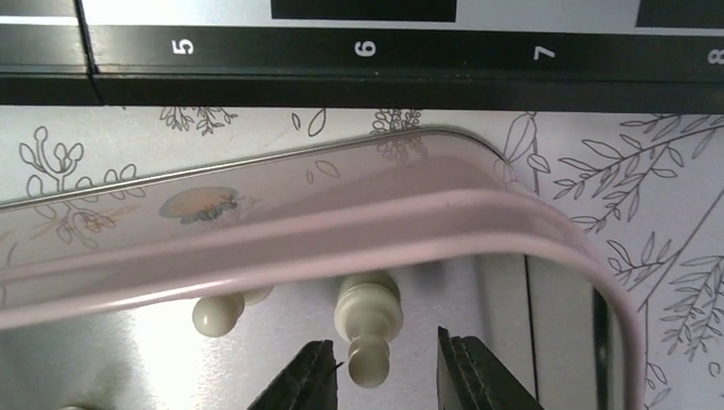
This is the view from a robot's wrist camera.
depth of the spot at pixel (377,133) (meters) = 0.10
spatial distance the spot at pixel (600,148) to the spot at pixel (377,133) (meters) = 0.05
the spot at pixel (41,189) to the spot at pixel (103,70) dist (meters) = 0.04
